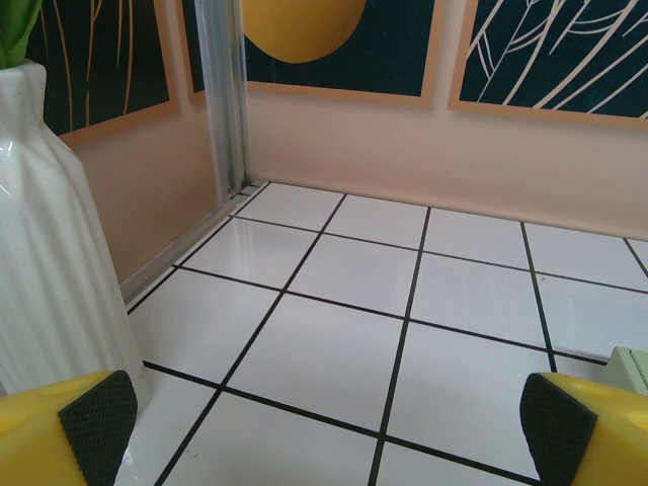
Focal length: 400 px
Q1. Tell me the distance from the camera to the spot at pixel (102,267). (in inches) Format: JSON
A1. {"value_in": 7.0}

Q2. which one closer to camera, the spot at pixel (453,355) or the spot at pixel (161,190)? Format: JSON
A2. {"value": "spot at pixel (453,355)"}

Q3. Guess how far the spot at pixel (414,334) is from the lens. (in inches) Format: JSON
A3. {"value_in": 11.3}

